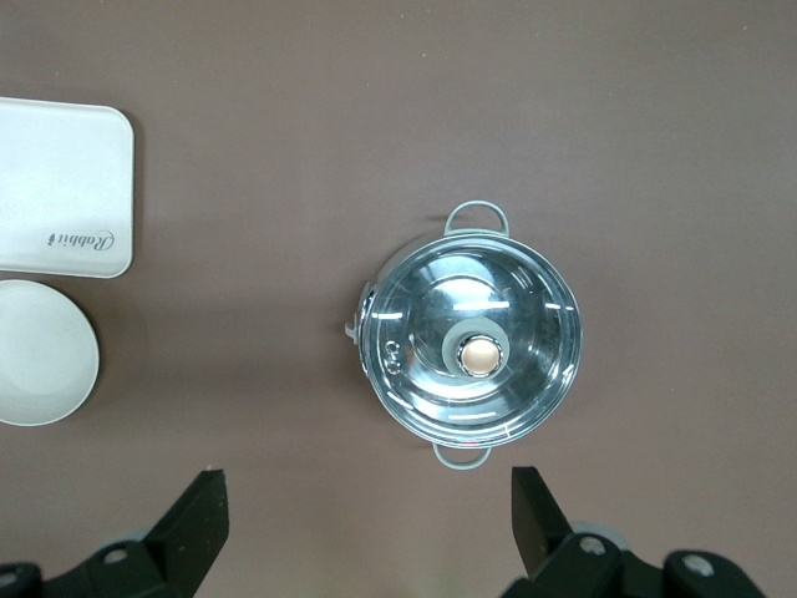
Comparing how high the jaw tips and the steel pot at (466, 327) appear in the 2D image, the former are lower.
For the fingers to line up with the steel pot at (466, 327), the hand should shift 0.081 m to the right.
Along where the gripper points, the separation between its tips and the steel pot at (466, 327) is 0.336 m.
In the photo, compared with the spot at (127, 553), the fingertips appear higher.
